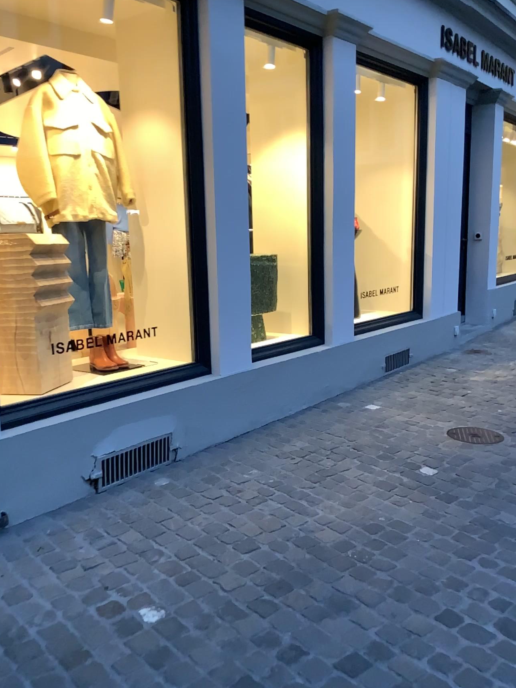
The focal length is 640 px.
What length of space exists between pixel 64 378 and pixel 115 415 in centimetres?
40

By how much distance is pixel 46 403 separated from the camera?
305 centimetres

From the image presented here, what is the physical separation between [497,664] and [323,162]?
358 centimetres

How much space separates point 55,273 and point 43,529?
4.22ft

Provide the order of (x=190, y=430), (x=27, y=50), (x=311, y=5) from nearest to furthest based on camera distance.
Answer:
(x=27, y=50), (x=190, y=430), (x=311, y=5)

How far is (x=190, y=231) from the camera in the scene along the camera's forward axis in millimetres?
3849

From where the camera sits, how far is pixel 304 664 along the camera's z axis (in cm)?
192

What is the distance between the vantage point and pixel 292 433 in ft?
13.3

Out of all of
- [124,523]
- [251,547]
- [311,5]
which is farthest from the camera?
[311,5]

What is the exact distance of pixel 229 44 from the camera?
3.67 meters

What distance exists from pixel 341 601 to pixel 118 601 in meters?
0.78

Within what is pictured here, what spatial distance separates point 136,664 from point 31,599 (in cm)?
56

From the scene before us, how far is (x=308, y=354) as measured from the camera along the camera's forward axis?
15.2ft

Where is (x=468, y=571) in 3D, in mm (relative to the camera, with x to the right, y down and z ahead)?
(797, 865, 2426)

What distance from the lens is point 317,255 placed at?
478 cm

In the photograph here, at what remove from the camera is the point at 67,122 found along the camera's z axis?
3.58 m

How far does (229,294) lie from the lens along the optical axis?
387cm

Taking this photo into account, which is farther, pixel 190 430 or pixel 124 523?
pixel 190 430

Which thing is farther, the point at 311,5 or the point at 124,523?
the point at 311,5

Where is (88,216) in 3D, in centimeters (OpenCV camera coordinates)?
(-98, -74, 370)

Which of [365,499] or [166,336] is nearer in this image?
[365,499]

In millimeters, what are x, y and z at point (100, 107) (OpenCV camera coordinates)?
(-924, -1385, 3756)

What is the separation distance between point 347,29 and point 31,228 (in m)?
2.88
